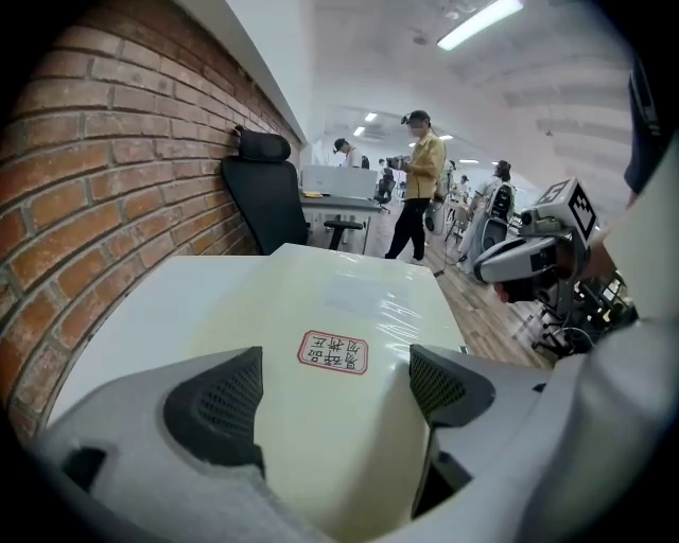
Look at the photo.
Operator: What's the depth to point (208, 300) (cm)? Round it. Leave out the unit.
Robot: 22
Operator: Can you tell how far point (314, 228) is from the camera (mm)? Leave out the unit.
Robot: 2774
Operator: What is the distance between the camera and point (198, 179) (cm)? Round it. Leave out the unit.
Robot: 37
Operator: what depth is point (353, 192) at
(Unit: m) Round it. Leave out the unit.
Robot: 1.30
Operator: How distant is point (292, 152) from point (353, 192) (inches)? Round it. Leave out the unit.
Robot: 45
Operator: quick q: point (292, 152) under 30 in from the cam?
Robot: Nope.
